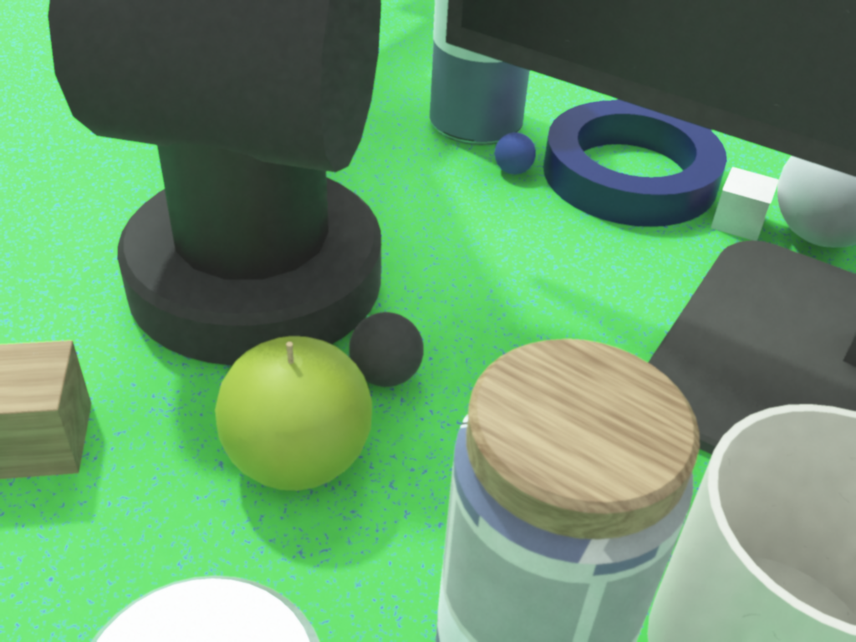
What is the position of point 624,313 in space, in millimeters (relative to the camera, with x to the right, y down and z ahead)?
(107, -4, 498)

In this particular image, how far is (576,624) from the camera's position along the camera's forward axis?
25.4cm

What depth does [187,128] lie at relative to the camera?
385 millimetres

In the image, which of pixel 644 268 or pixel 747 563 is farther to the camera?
pixel 644 268

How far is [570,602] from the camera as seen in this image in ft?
0.806

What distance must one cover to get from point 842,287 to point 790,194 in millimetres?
62

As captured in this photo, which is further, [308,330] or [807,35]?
[308,330]

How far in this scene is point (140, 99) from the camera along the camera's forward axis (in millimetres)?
377

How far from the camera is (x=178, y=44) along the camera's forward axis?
35.9cm

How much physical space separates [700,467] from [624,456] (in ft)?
0.668

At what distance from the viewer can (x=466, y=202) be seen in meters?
0.569

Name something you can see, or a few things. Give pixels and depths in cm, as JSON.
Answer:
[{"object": "ball", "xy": [515, 153], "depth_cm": 57.6}]

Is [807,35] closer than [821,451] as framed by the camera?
No

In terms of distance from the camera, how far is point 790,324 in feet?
1.581

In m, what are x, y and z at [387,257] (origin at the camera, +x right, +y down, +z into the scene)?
(-0.023, -0.037, 0.525)

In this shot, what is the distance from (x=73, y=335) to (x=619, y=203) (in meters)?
0.318

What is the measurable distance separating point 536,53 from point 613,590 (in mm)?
290

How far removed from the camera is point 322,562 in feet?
1.228
